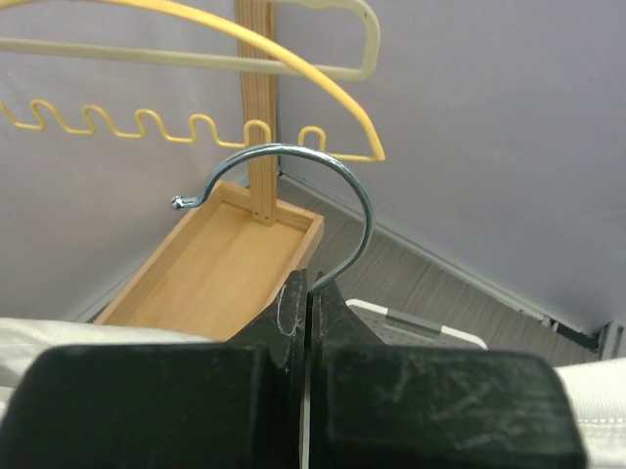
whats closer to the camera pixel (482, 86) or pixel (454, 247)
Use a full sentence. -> Of pixel (482, 86) and pixel (454, 247), the one in front from the camera's view is pixel (482, 86).
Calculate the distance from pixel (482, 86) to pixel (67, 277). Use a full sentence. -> The segment joining pixel (482, 86) and pixel (67, 277) has a length of 26.7 inches.
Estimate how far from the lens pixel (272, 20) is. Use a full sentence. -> From the look of it, pixel (272, 20) is 17.1 inches from the camera.
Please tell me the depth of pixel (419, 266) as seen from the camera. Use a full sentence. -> The range from the camera to pixel (419, 266) is 27.9 inches.
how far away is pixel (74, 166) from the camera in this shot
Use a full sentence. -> The range from the camera to pixel (74, 166) is 20.5 inches.
